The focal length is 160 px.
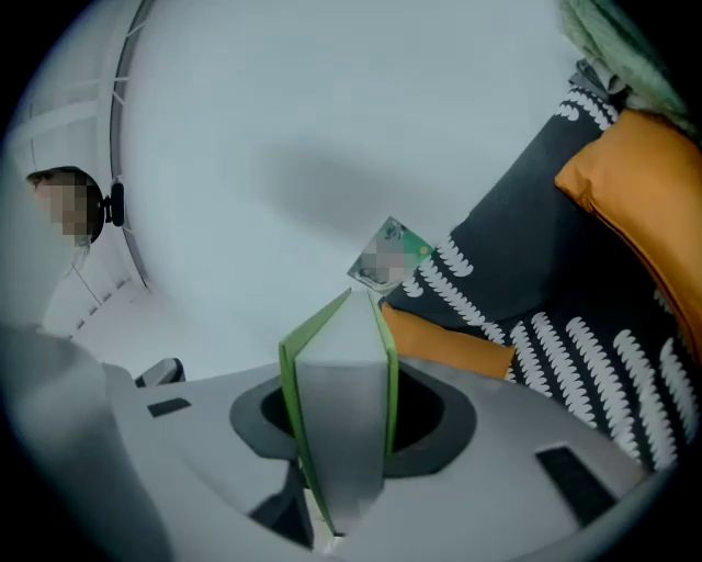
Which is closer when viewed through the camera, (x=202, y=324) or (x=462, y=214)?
(x=462, y=214)

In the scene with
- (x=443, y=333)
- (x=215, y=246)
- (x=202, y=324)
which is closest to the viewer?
(x=443, y=333)

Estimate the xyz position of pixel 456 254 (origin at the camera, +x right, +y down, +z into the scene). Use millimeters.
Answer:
(249, -56, 357)

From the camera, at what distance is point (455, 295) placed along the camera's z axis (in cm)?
38.1

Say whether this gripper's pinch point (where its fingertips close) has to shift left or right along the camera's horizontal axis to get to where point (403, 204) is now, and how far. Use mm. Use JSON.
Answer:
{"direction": "right", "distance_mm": 127}

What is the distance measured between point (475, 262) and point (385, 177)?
0.289 meters

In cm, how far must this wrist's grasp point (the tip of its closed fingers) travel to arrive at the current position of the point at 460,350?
36.6

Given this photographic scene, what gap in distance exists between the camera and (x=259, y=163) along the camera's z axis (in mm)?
372

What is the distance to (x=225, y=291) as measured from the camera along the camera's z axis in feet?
2.454

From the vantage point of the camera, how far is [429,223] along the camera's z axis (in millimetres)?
376

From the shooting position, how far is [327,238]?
0.465 metres

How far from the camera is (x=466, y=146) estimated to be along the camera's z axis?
258mm

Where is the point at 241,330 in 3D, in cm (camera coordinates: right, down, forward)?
(-71.2, 34.4, 92.4)

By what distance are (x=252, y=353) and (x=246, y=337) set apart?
205 millimetres

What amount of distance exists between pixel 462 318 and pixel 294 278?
0.549m

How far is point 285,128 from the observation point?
1.021ft

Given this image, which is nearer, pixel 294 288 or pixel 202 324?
pixel 294 288

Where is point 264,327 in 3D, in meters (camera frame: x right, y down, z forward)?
(-0.476, 0.272, 0.819)

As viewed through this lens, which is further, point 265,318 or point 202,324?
point 202,324

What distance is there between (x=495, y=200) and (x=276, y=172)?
54.2 cm

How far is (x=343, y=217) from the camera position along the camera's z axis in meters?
0.420

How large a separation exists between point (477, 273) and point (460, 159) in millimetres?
264

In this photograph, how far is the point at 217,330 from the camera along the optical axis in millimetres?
1012

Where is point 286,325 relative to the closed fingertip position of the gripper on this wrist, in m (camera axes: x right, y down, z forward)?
(-0.312, 0.179, 0.649)

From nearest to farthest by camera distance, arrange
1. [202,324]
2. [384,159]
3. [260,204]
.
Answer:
[384,159] < [260,204] < [202,324]

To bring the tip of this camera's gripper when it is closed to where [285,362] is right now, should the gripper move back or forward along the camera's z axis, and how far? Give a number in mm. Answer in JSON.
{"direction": "back", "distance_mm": 44}

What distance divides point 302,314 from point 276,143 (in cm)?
61.4
